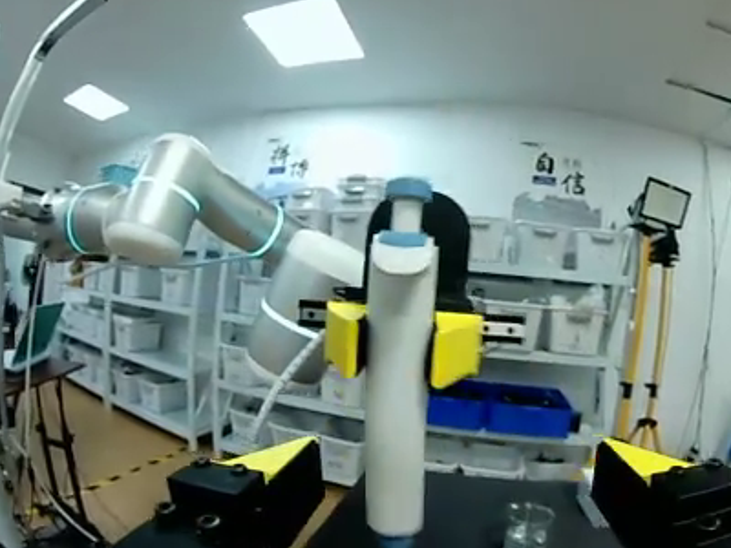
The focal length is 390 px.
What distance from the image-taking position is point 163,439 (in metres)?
2.362

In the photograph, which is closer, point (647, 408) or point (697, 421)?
point (647, 408)

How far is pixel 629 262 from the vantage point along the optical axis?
1.652 m

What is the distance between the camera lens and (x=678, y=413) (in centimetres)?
178.7

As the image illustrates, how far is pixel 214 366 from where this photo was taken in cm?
229.5

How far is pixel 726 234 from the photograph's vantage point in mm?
1815

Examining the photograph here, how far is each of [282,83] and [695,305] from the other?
11.026 ft

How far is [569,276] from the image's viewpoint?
1.690 m

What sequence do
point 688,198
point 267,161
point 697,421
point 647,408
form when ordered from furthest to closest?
point 267,161 > point 697,421 > point 647,408 > point 688,198

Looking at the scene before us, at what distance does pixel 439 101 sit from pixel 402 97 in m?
0.272

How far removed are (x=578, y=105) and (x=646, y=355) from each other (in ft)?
5.801

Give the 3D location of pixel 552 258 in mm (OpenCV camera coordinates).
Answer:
(924, -90, 1761)

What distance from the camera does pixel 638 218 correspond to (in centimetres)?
142.6

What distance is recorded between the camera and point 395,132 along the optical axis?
268.1 centimetres

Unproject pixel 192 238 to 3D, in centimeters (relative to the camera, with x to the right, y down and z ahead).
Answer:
(-121.9, -26.1, 250.1)

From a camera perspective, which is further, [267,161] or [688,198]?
[267,161]

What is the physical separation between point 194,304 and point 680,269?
126.70 inches

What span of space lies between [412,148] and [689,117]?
201.0 cm

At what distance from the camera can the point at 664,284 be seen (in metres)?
1.621

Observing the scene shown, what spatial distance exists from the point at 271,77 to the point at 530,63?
5.899 ft

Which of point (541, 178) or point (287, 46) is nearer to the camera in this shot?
point (287, 46)

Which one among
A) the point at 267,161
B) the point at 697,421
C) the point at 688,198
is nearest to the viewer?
the point at 688,198

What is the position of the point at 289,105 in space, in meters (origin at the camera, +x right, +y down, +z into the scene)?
(-0.692, -1.391, 2.973)
